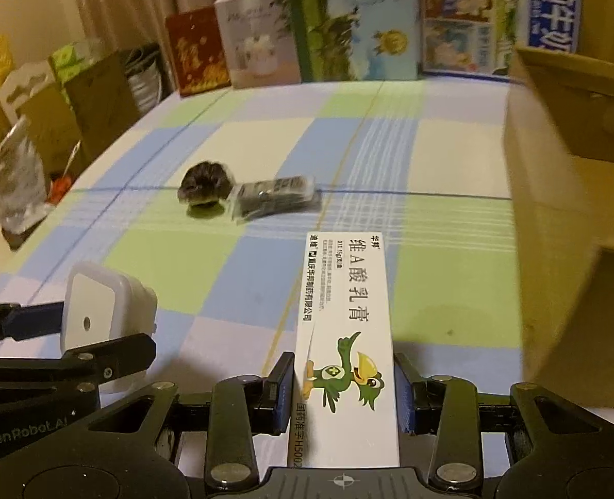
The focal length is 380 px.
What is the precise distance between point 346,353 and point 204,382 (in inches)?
5.95

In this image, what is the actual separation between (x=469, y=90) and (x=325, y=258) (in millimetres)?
532

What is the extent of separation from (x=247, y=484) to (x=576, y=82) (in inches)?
18.13

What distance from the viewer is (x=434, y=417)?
0.089m

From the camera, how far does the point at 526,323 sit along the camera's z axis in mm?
221

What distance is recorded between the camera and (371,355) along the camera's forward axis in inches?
5.11

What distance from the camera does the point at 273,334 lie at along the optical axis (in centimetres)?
26.8

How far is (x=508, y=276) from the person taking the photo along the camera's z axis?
0.893 ft

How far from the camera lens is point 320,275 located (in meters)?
0.157

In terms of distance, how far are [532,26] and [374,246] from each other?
0.591 metres

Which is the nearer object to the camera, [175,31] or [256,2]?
[256,2]

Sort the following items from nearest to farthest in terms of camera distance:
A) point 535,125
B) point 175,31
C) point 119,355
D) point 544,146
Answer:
point 119,355
point 544,146
point 535,125
point 175,31

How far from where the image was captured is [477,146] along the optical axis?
0.418m

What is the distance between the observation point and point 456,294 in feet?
0.884

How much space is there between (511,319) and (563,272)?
0.101 metres

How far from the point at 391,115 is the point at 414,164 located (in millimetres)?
137

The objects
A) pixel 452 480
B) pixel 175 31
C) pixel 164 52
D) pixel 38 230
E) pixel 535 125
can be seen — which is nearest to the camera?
pixel 452 480

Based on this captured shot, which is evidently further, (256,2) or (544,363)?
(256,2)

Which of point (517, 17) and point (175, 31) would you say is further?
point (175, 31)

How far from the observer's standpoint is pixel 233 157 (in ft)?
1.570

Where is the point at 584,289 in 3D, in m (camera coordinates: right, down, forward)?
(0.111, 0.015, 0.126)

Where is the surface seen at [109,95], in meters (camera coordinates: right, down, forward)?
(-0.730, -0.564, 1.201)

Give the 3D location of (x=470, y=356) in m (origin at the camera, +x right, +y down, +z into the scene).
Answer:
(0.105, 0.069, 0.228)
